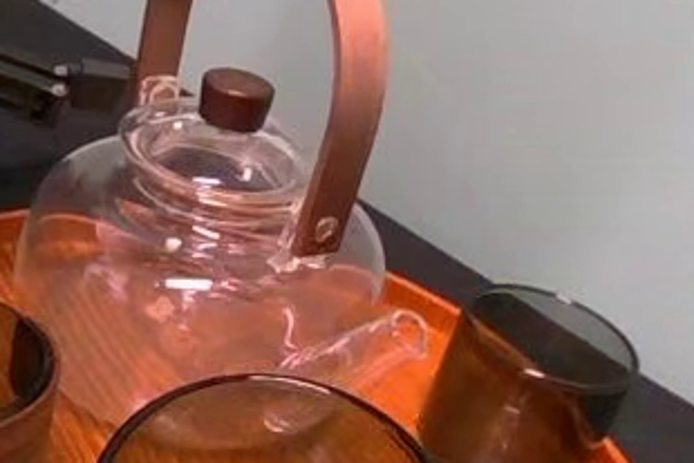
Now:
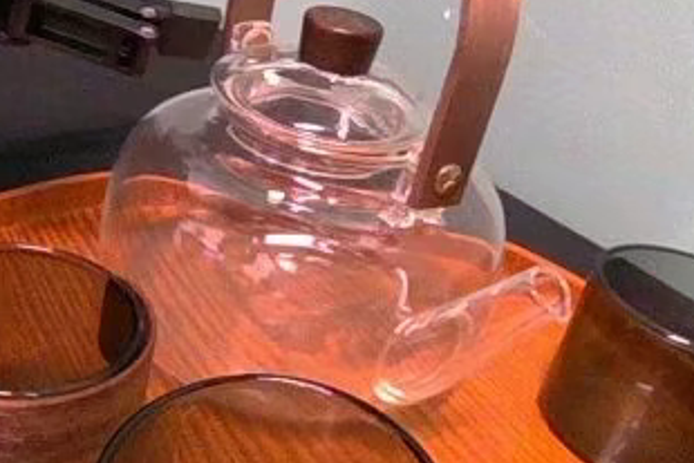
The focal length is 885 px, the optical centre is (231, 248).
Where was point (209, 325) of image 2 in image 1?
[117, 358]
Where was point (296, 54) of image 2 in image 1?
[197, 111]
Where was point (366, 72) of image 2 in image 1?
[258, 129]
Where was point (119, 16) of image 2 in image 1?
[33, 75]
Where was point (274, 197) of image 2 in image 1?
[172, 245]
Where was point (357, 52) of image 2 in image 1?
[249, 112]
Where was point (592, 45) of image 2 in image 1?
[479, 94]
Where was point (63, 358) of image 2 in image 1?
out of view
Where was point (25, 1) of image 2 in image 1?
out of view
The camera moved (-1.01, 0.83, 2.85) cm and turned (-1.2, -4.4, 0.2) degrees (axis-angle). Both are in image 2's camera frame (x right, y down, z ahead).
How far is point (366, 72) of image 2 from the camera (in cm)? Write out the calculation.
Match in image 1: (258, 129)
Lens distortion: small
Corrected for the turn = (258, 129) rotated by (1.2, 4.4, -0.2) degrees = (326, 109)
Parallax in x = 326 - 366 = -40 px
Pixels from centre = 326 - 231 = 95 px
Depth = (focal length · move right - pixels from centre · move ahead) / parallax = (885 · (-1.01) - 95 · 2.85) / (-40) = (-893.85 - 270.75) / (-40) = -1164.6 / (-40) = 29.1 cm
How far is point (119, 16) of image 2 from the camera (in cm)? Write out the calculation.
Match in image 1: (33, 75)
Lens distortion: small
Corrected for the turn = (33, 75) rotated by (1.2, 4.4, -0.2) degrees = (102, 59)
Parallax in y = 59 - 16 = 43 px
Pixels from centre = 59 - 248 = -189 px
Depth = (focal length · move down - pixels from centre · move ahead) / parallax = (885 · 0.83 - (-189) · 2.85) / 43 = (734.55 - (-538.65)) / 43 = 1273.2 / 43 = 29.6 cm
